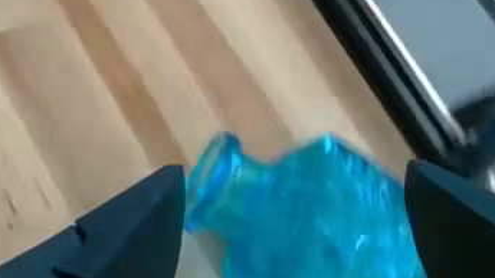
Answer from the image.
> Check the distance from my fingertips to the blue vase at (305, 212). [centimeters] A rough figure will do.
9
